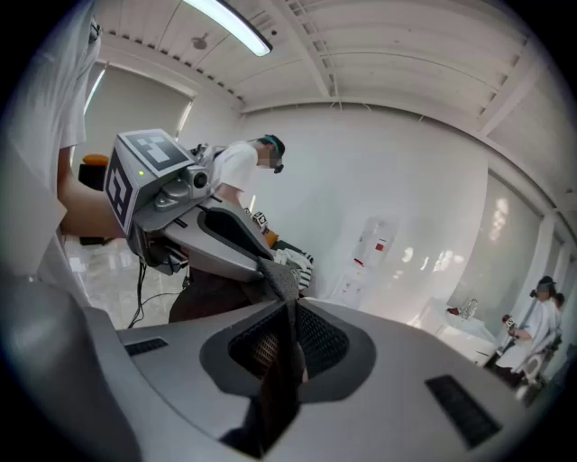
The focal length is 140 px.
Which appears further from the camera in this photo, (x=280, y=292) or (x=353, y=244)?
(x=353, y=244)

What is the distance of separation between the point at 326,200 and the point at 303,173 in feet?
1.637

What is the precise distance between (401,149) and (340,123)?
0.830 meters

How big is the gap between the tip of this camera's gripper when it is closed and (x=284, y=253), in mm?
1404

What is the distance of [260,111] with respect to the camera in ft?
7.034

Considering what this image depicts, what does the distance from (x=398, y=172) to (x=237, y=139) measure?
2901 millimetres

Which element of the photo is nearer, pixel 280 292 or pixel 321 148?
pixel 280 292

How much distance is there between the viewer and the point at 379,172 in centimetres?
125.9

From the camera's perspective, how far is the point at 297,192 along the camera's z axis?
1.753 m

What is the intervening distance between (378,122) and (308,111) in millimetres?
1026

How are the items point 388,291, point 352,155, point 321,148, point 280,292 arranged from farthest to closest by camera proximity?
1. point 321,148
2. point 352,155
3. point 388,291
4. point 280,292

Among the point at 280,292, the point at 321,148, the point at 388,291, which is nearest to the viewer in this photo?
the point at 280,292

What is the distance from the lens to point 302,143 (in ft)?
5.616

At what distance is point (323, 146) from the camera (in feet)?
5.143

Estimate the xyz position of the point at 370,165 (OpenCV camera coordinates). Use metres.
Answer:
(0.876, -0.734, 1.297)

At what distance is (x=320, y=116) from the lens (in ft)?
5.146

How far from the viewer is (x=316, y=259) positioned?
1.624 metres

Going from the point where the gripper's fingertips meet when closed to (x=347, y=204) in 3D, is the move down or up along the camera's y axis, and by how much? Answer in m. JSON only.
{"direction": "up", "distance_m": 0.363}

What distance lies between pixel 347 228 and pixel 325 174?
2.318 feet

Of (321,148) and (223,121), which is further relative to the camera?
(223,121)

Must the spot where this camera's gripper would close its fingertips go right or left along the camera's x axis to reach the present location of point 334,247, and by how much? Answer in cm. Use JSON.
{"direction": "right", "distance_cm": 50.4}

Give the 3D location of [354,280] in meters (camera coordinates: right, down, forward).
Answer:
(0.561, 0.426, 1.115)

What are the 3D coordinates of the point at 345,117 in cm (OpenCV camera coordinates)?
(70.3, -148.4, 139.9)

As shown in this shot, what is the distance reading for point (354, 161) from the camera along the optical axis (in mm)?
1387

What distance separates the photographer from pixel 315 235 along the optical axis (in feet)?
5.362

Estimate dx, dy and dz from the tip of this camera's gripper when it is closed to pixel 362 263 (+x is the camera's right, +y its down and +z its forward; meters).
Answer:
(0.649, 0.233, 1.028)

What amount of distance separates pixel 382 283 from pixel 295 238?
1.146m
